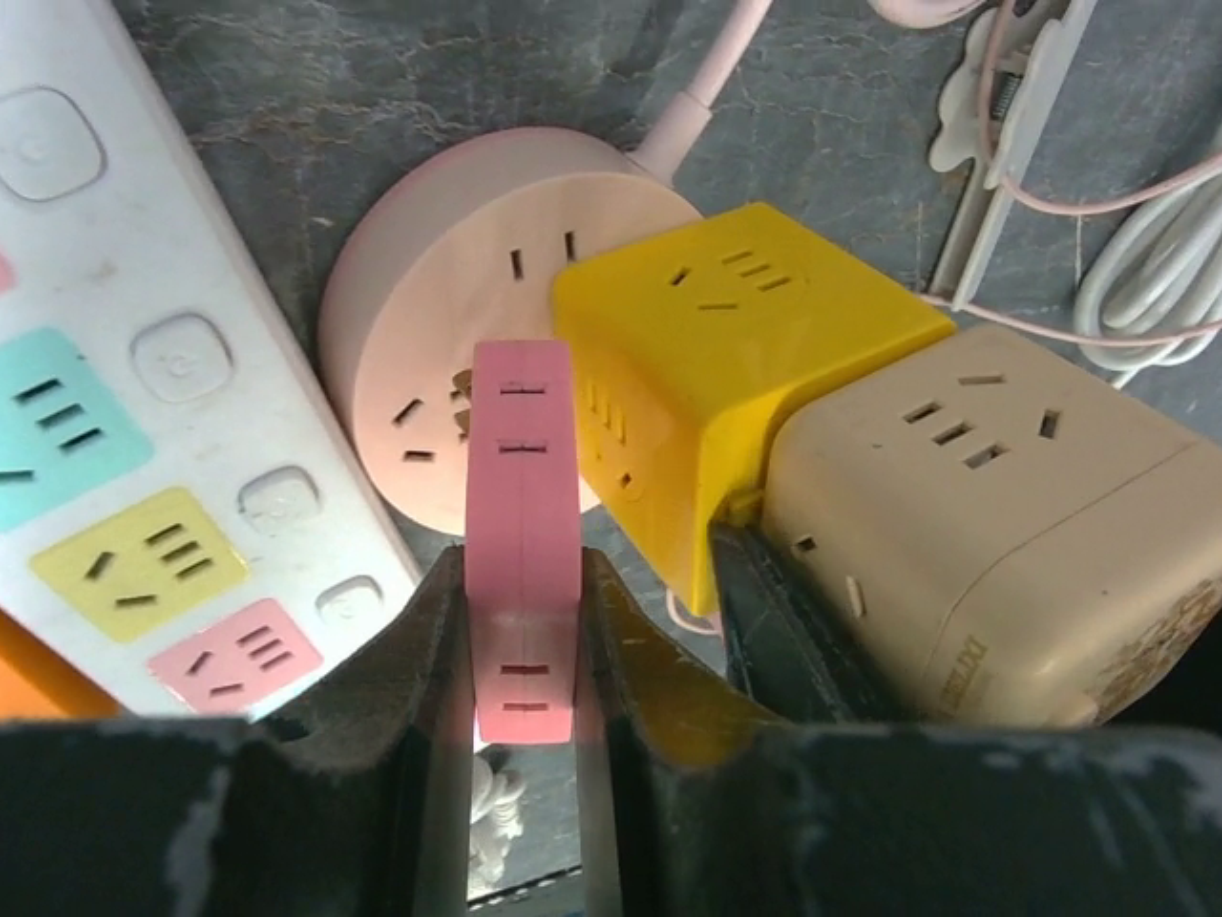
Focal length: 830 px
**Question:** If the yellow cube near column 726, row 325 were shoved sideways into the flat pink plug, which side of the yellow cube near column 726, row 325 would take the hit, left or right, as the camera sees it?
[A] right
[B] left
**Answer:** B

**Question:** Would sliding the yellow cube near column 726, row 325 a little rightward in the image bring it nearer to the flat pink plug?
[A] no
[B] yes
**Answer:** A

